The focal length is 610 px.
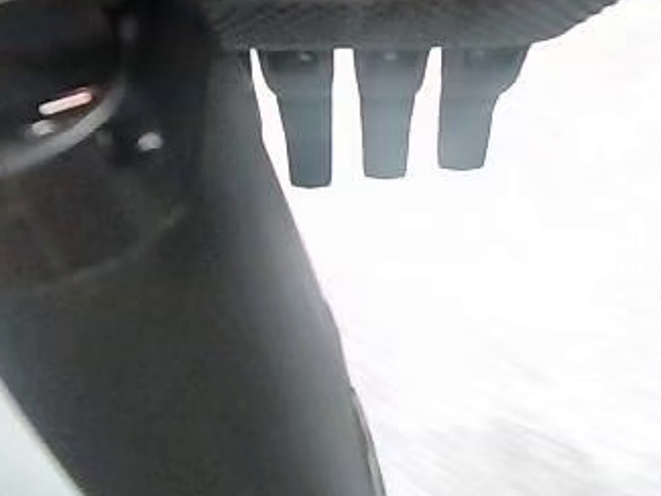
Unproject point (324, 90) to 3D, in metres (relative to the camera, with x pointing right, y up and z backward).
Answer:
(-0.001, 0.028, -0.107)

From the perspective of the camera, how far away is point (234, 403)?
71 millimetres

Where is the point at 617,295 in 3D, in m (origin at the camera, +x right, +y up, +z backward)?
(0.218, -0.036, -0.466)

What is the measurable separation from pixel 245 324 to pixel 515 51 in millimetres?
60

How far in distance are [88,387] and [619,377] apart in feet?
1.425

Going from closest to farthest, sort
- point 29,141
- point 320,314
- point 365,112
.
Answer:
point 29,141 → point 320,314 → point 365,112

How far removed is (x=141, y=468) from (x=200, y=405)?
0.012 meters

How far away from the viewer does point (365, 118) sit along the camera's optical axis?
0.109 metres

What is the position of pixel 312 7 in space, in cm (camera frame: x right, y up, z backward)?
(-0.2, 2.4, -6.0)

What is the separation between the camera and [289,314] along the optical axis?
7.1cm

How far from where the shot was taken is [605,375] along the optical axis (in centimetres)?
43.5

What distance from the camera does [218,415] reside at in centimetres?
7.1

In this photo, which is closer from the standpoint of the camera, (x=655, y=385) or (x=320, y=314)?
(x=320, y=314)

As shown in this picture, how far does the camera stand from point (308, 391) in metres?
0.076

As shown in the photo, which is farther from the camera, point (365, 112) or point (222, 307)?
point (365, 112)

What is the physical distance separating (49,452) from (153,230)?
0.033 metres

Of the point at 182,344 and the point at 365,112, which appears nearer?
the point at 182,344

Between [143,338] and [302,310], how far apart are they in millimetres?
19

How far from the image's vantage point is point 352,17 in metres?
0.063

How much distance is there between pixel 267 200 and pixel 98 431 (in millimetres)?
32

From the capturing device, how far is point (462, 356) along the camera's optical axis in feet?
1.615

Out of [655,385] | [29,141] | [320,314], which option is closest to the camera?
[29,141]

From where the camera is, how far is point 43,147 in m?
0.052
